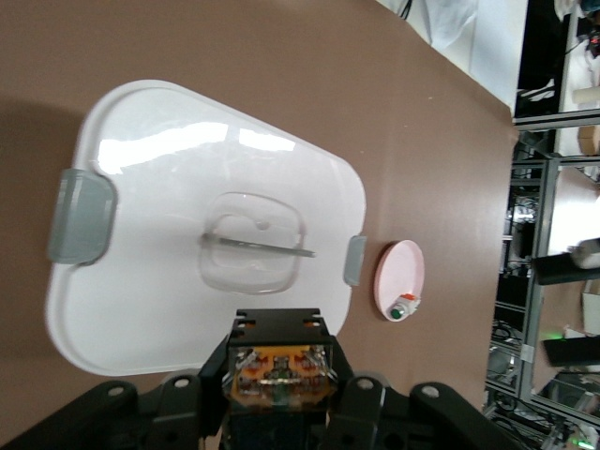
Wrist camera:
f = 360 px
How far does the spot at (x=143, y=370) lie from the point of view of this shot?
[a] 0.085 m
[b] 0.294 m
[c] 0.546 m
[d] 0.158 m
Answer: b
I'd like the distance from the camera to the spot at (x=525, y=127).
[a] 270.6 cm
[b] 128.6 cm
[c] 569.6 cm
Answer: b
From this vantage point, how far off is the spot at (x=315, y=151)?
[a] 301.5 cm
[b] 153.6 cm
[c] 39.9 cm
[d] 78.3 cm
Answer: c
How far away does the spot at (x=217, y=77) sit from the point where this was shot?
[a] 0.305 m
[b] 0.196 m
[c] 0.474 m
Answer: c
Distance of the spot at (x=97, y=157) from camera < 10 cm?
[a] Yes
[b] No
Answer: b
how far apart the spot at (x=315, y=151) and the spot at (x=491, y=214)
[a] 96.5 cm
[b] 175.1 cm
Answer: a
